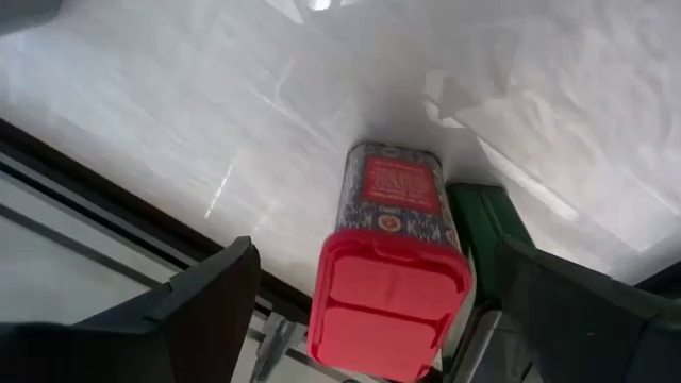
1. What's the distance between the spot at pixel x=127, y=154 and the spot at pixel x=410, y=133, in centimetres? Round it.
Straight line: 16 cm.
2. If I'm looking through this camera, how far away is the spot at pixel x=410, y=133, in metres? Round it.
It's roughly 0.16 m from the lens.
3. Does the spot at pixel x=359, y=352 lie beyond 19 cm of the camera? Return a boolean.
False
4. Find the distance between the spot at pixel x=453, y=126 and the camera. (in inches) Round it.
Approximately 6 in.
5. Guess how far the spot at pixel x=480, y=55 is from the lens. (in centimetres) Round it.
The camera is 14 cm from the spot at pixel x=480, y=55.
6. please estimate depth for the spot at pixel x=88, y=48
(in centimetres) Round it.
It's 16 cm away.
